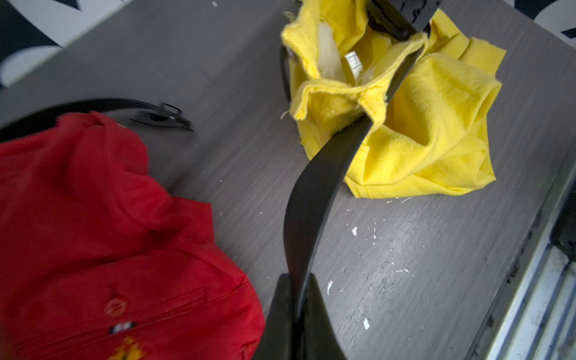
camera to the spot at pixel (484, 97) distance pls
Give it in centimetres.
20.6
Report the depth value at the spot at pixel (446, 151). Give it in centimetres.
21.2
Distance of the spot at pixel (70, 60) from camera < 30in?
yes
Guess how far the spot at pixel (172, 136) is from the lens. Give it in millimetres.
290
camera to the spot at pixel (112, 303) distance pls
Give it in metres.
0.156
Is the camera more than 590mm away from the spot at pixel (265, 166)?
no
